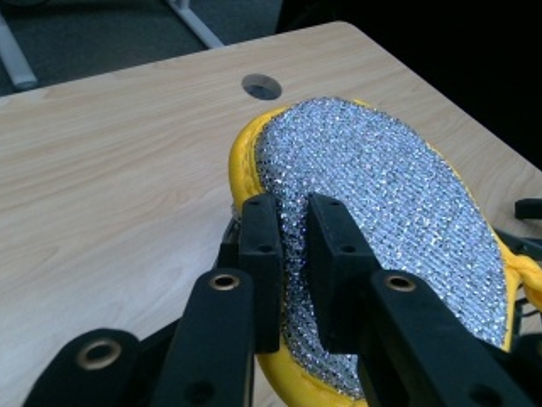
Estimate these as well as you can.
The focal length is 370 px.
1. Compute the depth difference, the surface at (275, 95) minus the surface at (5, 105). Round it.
Looks like 11 cm.
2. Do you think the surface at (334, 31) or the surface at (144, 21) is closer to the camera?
Going with the surface at (334, 31).
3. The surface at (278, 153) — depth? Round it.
About 14 cm from the camera.
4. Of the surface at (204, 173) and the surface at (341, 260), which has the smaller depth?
I'd say the surface at (341, 260).
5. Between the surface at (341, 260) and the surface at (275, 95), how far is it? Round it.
Approximately 39 cm.
